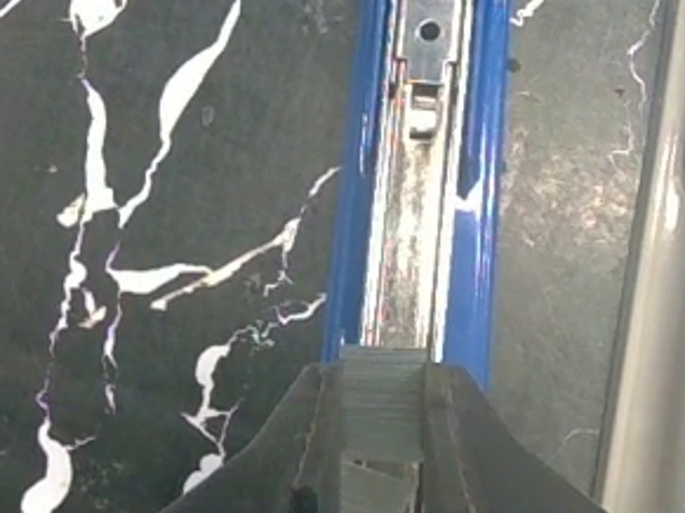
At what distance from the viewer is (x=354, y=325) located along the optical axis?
0.194 metres

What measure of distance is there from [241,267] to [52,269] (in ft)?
0.136

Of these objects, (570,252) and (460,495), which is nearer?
(460,495)

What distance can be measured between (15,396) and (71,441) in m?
0.016

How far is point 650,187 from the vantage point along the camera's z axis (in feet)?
0.681

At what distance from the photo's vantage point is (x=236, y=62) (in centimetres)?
22.5

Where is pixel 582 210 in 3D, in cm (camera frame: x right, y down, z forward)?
(5.1, -1.0, 21.5)

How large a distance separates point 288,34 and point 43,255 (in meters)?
0.072

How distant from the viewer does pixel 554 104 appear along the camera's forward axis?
217 mm

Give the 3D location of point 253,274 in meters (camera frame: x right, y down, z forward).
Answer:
(-0.019, 0.004, 0.222)

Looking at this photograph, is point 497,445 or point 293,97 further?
point 293,97

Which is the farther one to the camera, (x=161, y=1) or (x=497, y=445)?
(x=161, y=1)

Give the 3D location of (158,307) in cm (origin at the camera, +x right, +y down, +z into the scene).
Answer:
(-3.9, 1.1, 22.3)

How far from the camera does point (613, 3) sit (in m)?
0.217

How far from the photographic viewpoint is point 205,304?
0.729ft

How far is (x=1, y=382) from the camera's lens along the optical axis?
0.226m

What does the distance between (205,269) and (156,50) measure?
50 mm

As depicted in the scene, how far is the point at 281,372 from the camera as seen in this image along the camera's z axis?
8.64 inches

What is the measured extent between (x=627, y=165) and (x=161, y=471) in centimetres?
11.9

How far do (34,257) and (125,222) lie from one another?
2.2cm

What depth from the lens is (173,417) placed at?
0.222 metres
